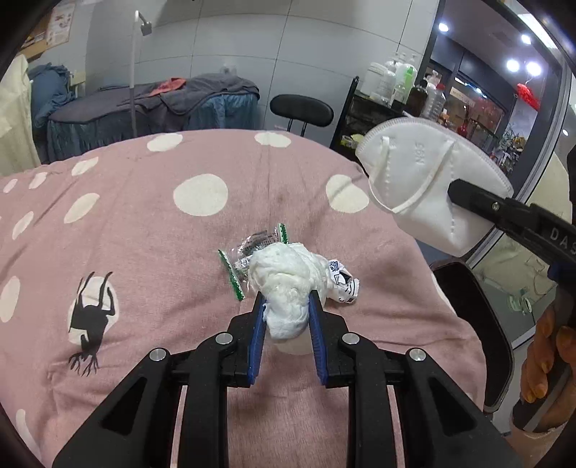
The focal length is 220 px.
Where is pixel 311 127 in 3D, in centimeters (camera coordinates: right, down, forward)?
(11.6, -59.7, 105.2)

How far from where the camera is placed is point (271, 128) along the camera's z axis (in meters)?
1.215

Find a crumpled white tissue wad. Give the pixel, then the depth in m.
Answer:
(288, 274), 0.128 m

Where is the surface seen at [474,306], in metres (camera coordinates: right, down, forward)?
(0.402, 0.141, 0.338)

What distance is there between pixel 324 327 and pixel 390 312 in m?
0.131

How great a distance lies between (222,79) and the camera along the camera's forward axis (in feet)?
2.564

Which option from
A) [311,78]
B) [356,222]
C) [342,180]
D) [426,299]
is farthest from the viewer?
[311,78]

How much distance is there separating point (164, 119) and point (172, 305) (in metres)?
0.701

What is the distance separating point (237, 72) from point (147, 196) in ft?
4.056

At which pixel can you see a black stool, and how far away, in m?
(301, 110), 0.921 m

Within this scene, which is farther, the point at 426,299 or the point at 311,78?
the point at 311,78

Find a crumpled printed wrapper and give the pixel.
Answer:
(340, 279)

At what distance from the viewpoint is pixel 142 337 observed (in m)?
0.130

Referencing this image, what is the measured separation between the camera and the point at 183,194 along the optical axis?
247 millimetres

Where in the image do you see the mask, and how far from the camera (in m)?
(425, 187), 0.132 m

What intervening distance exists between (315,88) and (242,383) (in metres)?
1.290

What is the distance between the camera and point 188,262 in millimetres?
204

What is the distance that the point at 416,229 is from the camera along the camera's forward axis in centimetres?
14.7

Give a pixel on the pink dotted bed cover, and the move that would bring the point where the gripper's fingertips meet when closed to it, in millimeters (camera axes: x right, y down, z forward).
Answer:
[144, 234], offset (-154, -42, 69)

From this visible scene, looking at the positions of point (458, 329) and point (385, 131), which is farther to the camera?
point (458, 329)

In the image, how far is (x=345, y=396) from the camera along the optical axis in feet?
0.415

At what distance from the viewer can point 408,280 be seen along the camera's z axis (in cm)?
21.3
